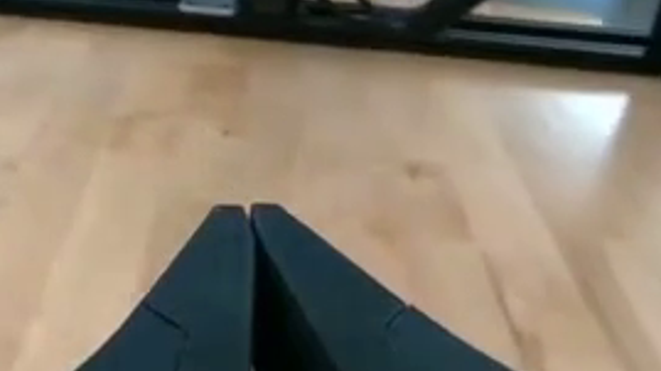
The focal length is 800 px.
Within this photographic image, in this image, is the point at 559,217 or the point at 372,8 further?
the point at 372,8

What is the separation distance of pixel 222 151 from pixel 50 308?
0.197m

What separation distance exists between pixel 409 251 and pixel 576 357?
0.102 m

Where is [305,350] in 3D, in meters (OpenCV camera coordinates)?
(-0.003, 0.015, 0.075)

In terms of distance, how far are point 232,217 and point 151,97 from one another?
52.1 cm

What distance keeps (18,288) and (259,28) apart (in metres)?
0.414

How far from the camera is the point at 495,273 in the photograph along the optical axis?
0.476m

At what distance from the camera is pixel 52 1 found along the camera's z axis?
71.6 centimetres

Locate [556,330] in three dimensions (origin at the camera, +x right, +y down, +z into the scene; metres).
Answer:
(0.111, 0.072, 0.442)

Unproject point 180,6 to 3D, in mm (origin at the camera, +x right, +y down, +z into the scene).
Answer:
(-141, -169, 733)

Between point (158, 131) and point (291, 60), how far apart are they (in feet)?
0.614

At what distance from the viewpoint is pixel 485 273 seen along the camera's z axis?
1.555ft

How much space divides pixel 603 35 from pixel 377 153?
0.357m

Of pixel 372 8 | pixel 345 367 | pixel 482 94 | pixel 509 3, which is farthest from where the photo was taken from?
pixel 509 3

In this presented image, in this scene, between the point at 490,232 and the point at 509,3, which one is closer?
the point at 490,232

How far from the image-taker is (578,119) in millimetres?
682

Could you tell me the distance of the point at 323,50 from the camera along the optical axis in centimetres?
74.1

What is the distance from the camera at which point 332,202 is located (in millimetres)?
513

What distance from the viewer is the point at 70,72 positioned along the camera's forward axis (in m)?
0.622

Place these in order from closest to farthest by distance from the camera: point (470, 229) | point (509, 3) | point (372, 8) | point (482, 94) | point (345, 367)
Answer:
point (345, 367) → point (470, 229) → point (482, 94) → point (372, 8) → point (509, 3)

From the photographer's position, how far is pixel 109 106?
580 millimetres

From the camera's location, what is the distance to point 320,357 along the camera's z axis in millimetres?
71

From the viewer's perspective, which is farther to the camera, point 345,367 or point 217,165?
point 217,165
